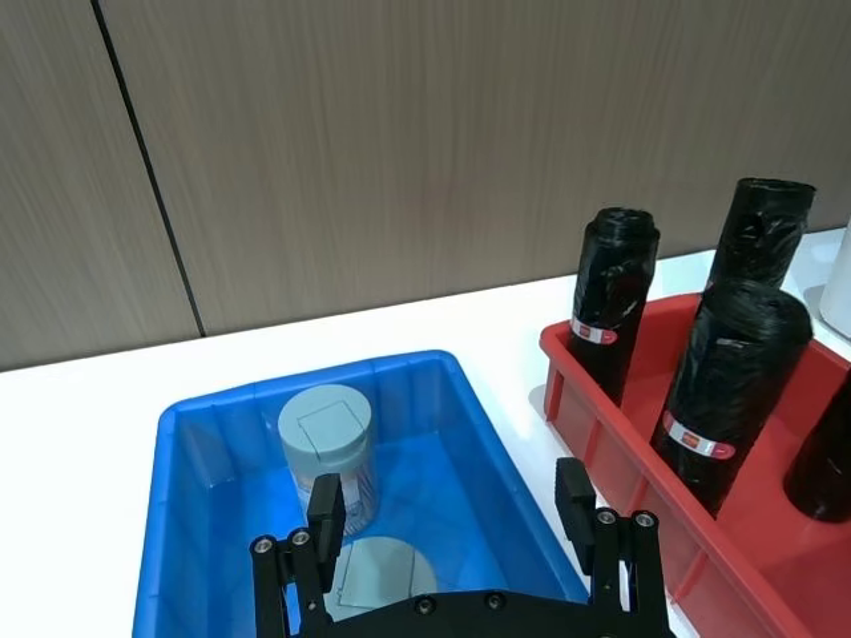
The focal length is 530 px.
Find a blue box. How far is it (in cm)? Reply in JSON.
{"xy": [456, 499], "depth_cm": 32.1}
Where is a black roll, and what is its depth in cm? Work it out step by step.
Position in the image: (621, 238)
Edges: (575, 297), (643, 309)
Size in pixels = sqrt((643 - 575)^2 + (309 - 297)^2) = 69 px
Real size: about 4.0 cm
Distance from the camera = focal length * real size / size in pixels = 530 * 4.0 / 69 = 30.7 cm
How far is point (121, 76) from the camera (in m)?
0.345
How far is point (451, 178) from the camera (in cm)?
46.1
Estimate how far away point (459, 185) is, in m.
0.467
